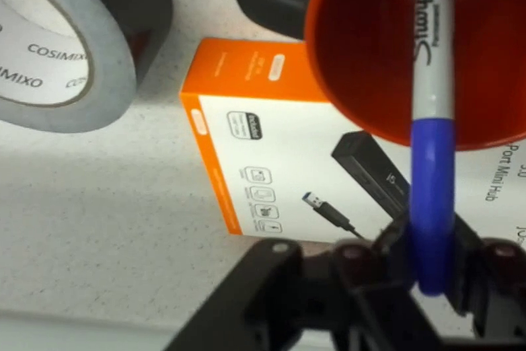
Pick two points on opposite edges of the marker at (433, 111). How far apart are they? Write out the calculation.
True size ≈ 1.3 cm
Edges: (412, 111), (453, 112)
Size in pixels = √((453 - 412)² + (112 - 111)²) = 41 px
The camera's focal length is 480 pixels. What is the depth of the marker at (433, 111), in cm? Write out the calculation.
Distance from the camera = focal length × true size / size in pixels = 480 × 1.3 / 41 = 15.2 cm
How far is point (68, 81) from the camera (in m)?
0.239
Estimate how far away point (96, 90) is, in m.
0.218
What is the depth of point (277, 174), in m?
0.263
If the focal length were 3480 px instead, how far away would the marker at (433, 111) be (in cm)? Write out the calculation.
Distance from the camera = focal length × true size / size in pixels = 3480 × 1.3 / 41 = 110.3 cm
